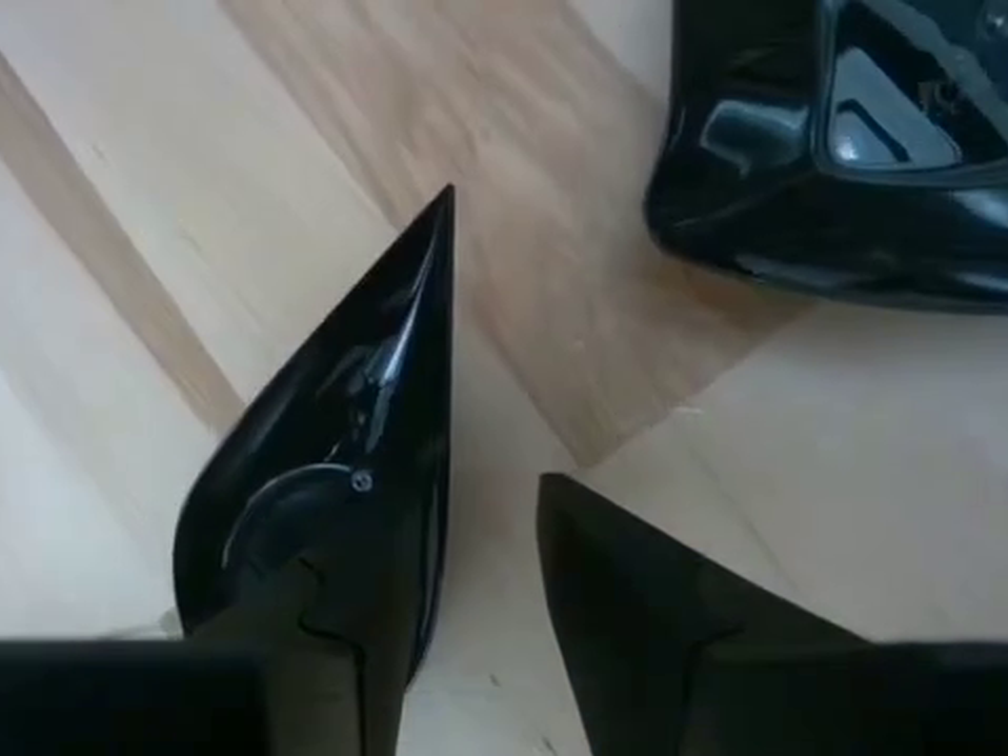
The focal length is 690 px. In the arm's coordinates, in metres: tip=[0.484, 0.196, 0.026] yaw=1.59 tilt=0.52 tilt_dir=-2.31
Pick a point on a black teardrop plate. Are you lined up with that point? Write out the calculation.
Black teardrop plate: at (335, 449)
Going straight down, the gripper lands at: (499, 488)
Error right in the image ≈ -0.020 m
Error up in the image ≈ 0.008 m
Image right, in the arm's axes = (cos(yaw), sin(yaw)) = (cos(1.59), sin(1.59)) = (-0.019, 1.000)
Image up, in the arm's axes = (-sin(yaw), cos(yaw)) = (-1.000, -0.019)
Move = error right · image right + error up · image up = -0.020 · (-0.019, 1.000) + 0.008 · (-1.000, -0.019) = (-0.008, -0.020) m
Goal = tip + move = (0.484, 0.196) + (-0.008, -0.020) = (0.476, 0.176) m
Length of the move = √((-0.008)² + (-0.020)²) = 0.022 m
Lined up (within 0.02 m)? 0.022 ≥ 0.02, so no
